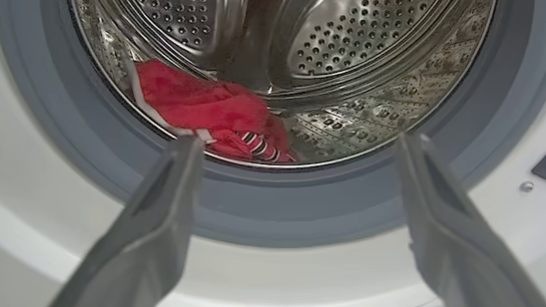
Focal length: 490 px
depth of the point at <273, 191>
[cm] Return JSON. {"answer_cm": 41}
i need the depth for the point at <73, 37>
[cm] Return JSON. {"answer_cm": 36}
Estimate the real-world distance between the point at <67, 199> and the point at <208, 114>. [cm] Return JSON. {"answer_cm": 14}
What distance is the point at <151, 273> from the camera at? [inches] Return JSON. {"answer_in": 3}
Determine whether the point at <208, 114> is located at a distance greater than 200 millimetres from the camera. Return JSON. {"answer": true}
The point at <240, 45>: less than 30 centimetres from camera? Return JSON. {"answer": false}
